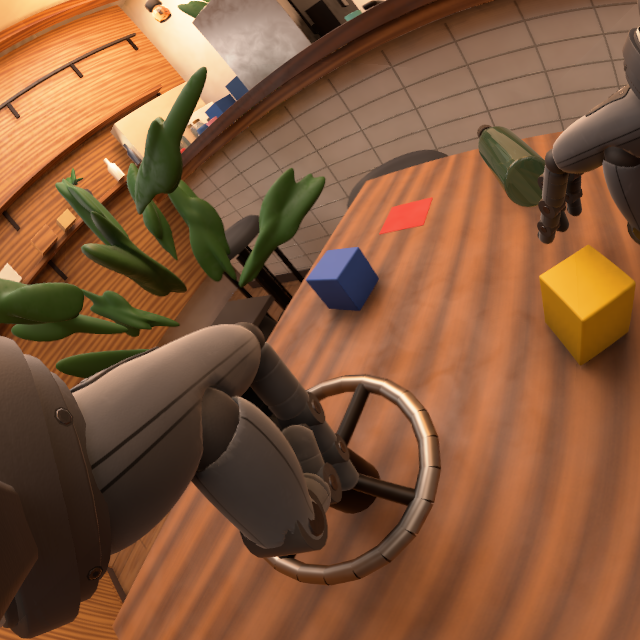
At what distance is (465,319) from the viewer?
28.3 cm

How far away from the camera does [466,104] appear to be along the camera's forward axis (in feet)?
3.096

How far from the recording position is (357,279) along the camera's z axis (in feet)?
1.222

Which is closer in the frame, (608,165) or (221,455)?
(221,455)

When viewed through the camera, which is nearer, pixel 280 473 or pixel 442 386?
pixel 280 473

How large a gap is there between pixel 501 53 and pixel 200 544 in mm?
1418

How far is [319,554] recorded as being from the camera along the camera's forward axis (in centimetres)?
20.9

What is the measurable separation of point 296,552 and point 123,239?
68.8 cm

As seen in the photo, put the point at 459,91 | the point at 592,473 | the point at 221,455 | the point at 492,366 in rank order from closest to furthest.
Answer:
the point at 221,455, the point at 592,473, the point at 492,366, the point at 459,91

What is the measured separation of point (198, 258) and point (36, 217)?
148.2cm

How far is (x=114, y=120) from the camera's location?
1869mm

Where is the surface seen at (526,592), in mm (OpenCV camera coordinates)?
(120, 158, 116)

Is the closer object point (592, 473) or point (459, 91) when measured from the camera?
point (592, 473)

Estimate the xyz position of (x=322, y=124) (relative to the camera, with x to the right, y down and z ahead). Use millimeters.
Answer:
(11, -866, 1279)

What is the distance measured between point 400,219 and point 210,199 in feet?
6.181

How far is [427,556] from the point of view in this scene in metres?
0.168

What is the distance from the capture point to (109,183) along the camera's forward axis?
190.8 centimetres

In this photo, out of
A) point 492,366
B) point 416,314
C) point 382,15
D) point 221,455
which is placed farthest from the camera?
point 382,15

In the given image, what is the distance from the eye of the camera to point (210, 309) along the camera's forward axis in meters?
2.748

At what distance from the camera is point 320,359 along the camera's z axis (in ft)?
1.196

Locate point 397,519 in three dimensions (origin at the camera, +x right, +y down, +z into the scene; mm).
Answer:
(55, 142, 199)

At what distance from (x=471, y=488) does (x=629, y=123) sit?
0.238 meters
